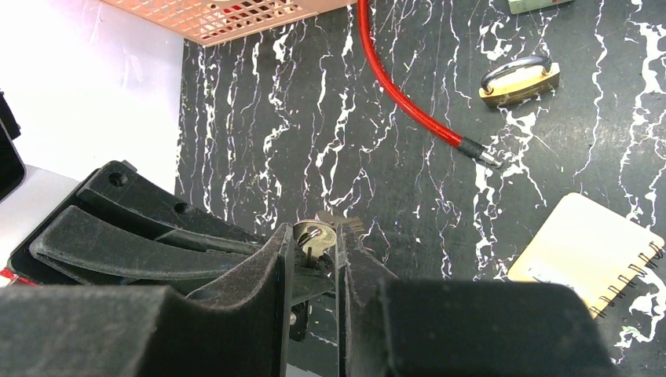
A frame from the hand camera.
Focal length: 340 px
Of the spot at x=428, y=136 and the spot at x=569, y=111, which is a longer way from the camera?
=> spot at x=428, y=136
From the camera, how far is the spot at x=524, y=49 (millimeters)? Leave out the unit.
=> 351
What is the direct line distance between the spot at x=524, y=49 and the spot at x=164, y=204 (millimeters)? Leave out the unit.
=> 371
